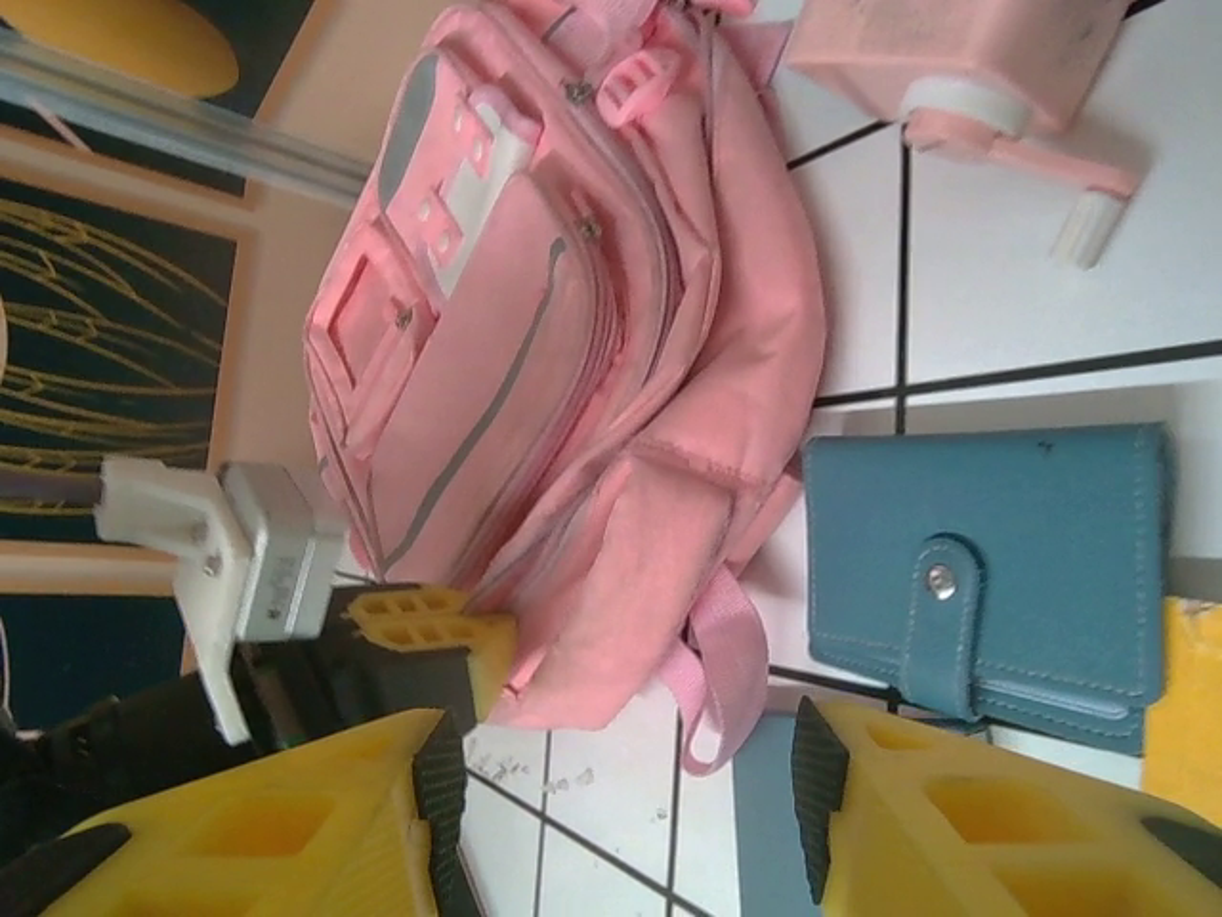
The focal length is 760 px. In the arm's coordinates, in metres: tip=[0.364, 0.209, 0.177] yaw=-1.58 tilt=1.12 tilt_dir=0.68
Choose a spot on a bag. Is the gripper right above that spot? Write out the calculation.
Bag: pixel (566, 323)
Going straight down, the gripper lands at: (1126, 713)
Error right in the image ≈ -0.152 m
Error up in the image ≈ 0.154 m
Image right, in the arm's axes = (cos(yaw), sin(yaw)) = (cos(-1.58), sin(-1.58)) = (-0.009, -1.000)
Image up, in the arm's axes = (-sin(yaw), cos(yaw)) = (1.000, -0.009)
Move = error right × image right + error up × image up = -0.152 × (-0.009, -1.000) + 0.154 × (1.000, -0.009) = (0.155, 0.151) m
Target = tip + move = (0.364, 0.209) + (0.155, 0.151) = (0.519, 0.360) m
Distance to move = √(0.155² + 0.151²) = 0.216 m
Lined up (within 0.02 m)? 0.216 ≥ 0.02, so no
